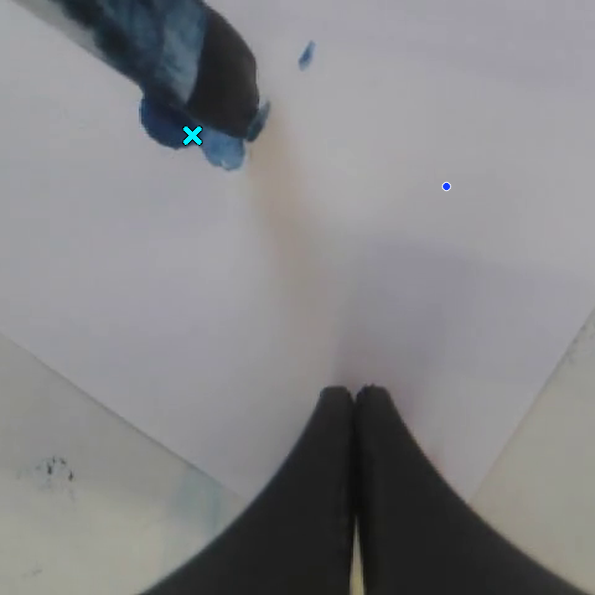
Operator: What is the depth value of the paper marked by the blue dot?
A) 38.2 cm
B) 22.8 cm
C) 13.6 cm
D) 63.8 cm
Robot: C) 13.6 cm
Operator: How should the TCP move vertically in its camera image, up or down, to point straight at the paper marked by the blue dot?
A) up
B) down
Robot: A) up
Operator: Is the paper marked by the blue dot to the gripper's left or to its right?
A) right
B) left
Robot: A) right
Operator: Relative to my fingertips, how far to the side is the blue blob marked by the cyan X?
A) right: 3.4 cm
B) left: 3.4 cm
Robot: B) left: 3.4 cm
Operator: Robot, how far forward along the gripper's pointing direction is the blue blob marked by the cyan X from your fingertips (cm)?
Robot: 3.2 cm.
